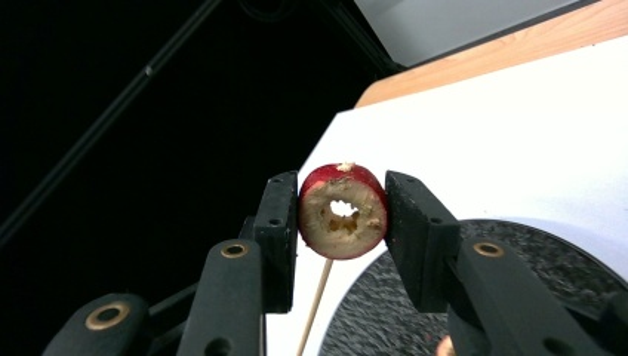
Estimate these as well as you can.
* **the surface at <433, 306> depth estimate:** 3.2 inches.
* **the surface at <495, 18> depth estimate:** 56.2 inches.
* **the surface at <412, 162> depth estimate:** 14.3 inches.
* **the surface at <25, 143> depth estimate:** 42.1 inches.
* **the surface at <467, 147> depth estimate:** 12.3 inches.
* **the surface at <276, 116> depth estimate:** 59.0 inches.
